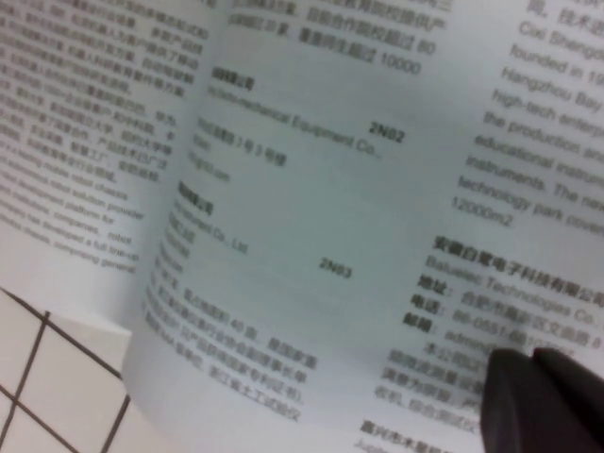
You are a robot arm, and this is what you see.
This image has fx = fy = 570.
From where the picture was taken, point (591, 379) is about 10.0 centimetres away.
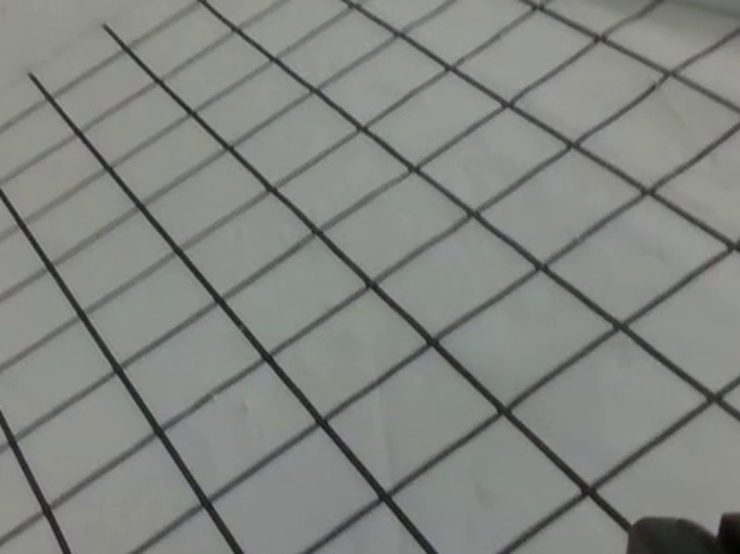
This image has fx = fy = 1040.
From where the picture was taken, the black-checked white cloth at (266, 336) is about 39.6 centimetres away.
